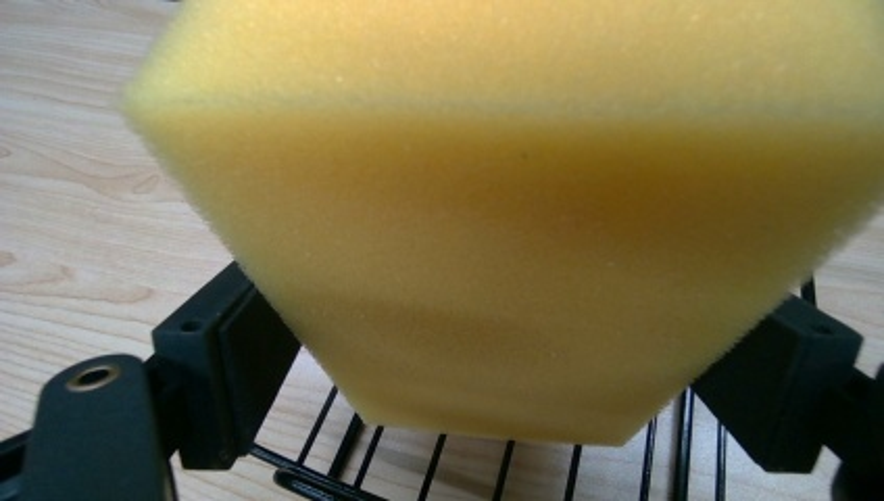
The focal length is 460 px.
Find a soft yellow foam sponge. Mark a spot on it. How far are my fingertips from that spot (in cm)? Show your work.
Where the fingertips would meet: pixel (477, 276), depth ≈ 11.2 cm
Soft yellow foam sponge: pixel (522, 228), depth ≈ 4.2 cm
Ahead = object depth - fingertip depth = 4.2 - 11.2 = -7.0 cm
Right of the fingertips ≈ -0.1 cm
Down from the fingertips ≈ -0.9 cm
Distance = sqrt(ahead^2 + right^2 + down^2) = sqrt((-7.0)^2 + (-0.1)^2 + (-0.9)^2) = 7.1 cm
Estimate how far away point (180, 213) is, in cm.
22.9
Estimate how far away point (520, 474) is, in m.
0.148
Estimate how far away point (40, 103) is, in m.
0.299
